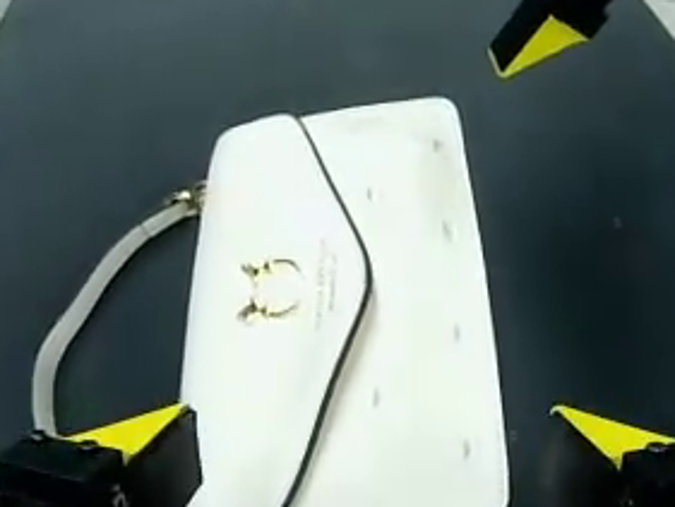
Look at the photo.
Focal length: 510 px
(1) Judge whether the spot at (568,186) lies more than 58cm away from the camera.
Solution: No.
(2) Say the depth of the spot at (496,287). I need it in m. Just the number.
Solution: 0.262
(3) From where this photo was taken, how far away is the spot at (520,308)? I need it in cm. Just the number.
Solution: 25.4
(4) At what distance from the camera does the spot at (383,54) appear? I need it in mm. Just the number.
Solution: 354
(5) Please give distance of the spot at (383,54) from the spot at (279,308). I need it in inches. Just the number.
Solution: 9.0
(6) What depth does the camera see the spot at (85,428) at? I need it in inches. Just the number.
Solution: 10.0
